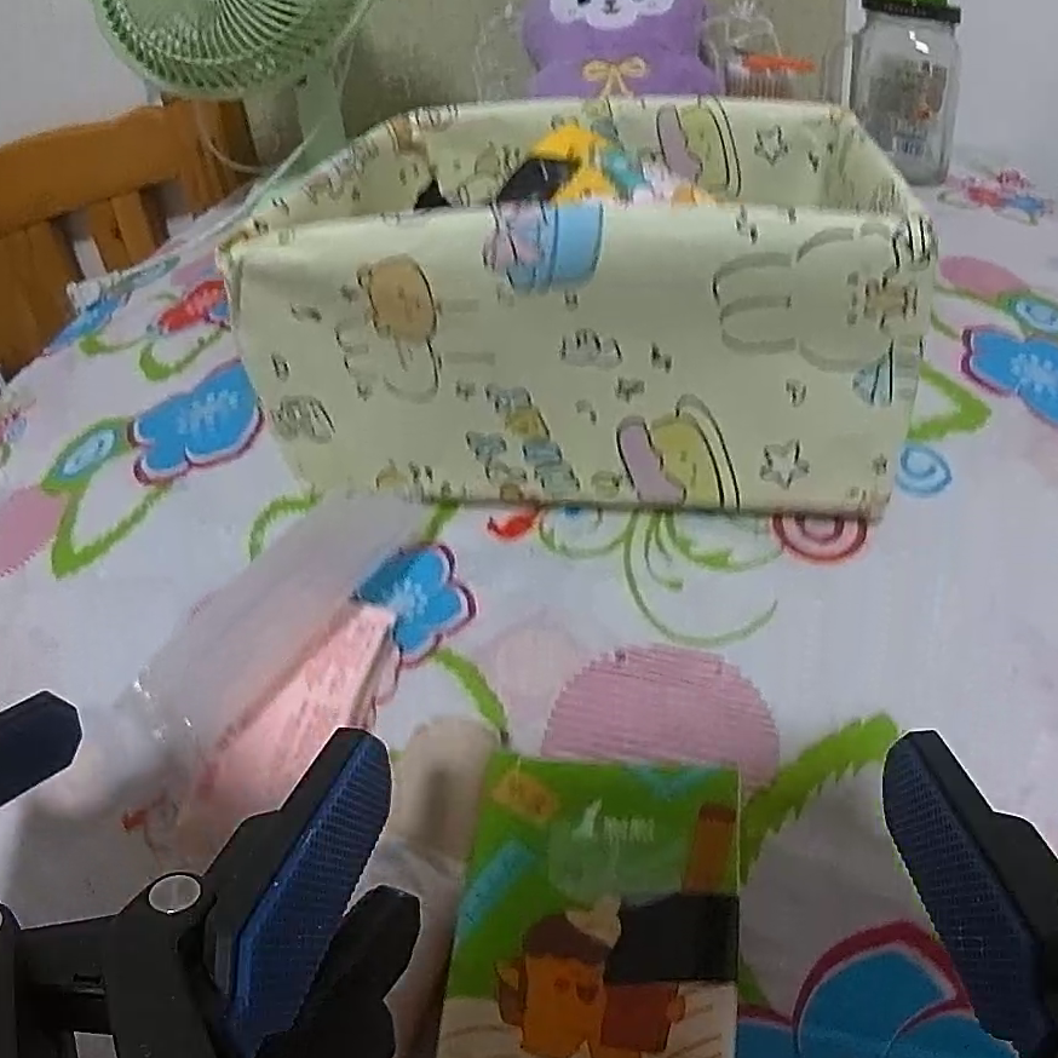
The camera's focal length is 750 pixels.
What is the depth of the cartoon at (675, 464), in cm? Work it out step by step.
Physical span ≈ 3.0 cm
Edge pixels: (631, 481), (725, 446)
Span in the image = √((725 − 631)² + (481 − 446)²) = 100 px
Depth = focal length × physical span / span in the image = 750 × 3.0 / 100 = 22.5 cm
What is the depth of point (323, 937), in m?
0.083
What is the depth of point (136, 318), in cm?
38.2
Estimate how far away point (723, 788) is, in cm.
14.2
